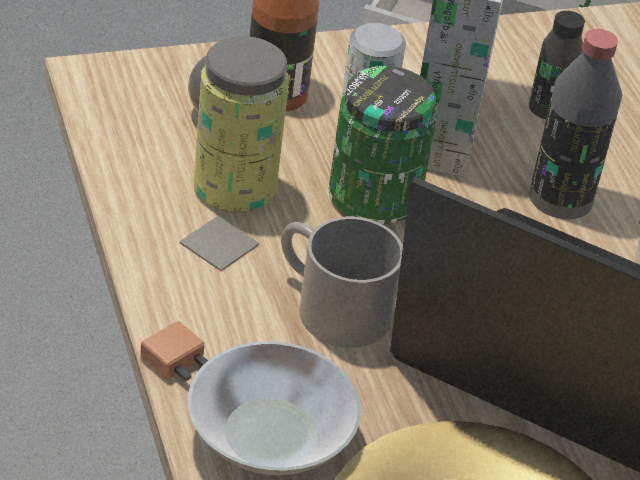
Please tell me the depth of the charger at column 173, row 351 as seen from the camera. Answer in a sentence.
It's roughly 4.9 feet from the lens.
distance from camera to the bowl at column 274, row 407? Tell me briefly.
4.9 feet from the camera.
How much further away from here is the bottle at column 556, row 58 than pixel column 470, row 290? Answer in a sentence.
The gap is 1.1 feet.
From where this photo was taken, how far away is pixel column 247, row 162? Tell me briefly.
5.3 feet.
Is pixel column 542, row 255 less than 3 feet out from the lens?
no
Which is closer: pixel column 567, row 343, pixel column 411, row 170? Answer in a sentence.
Pixel column 567, row 343 is in front.
what depth is pixel column 467, row 457 at
Tell me briefly.
Approximately 4.8 feet.
What's the z-distance of pixel column 421, row 132 from the camera? Answer in a sentence.
It's about 5.3 feet away.
